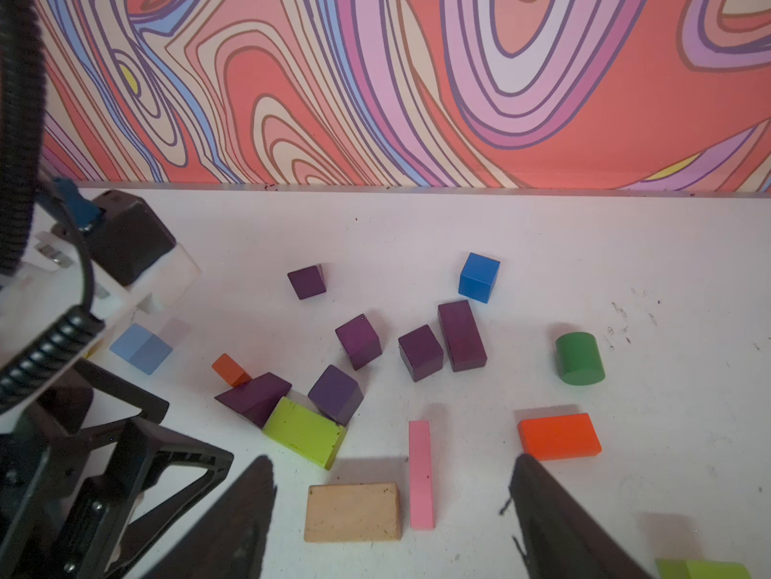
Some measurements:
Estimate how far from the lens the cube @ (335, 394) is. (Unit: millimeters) Approx. 258 millimeters.
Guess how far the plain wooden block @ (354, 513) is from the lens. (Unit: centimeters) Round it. Approx. 21 centimeters.
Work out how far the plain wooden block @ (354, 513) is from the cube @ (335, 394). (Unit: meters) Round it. Approx. 0.08 meters.
